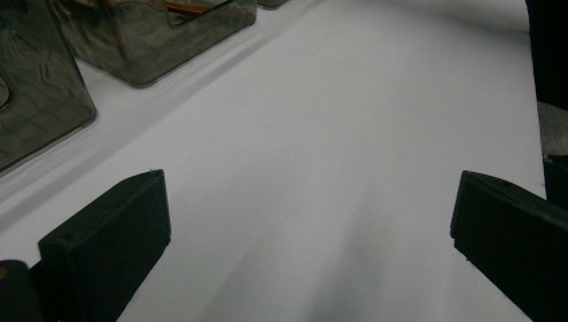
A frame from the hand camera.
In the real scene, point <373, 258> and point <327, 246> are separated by 22 mm, point to point.
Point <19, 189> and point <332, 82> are 207 mm apart.
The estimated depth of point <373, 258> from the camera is 137 mm.
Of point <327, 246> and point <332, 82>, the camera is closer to point <327, 246>.
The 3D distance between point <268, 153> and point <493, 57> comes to 267 mm.
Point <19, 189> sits 142 mm from the camera.
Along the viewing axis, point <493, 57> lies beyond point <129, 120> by 107 mm.
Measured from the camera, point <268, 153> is 174 mm away.
